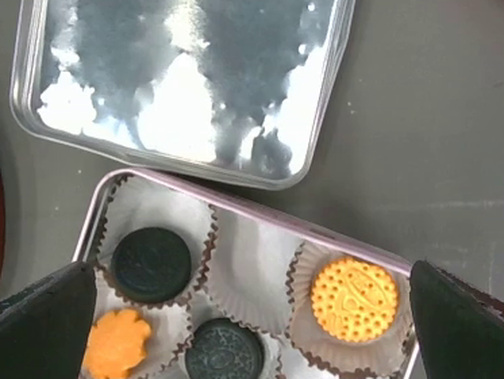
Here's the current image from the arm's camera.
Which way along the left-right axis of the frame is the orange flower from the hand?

left

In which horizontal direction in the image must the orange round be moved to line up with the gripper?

left

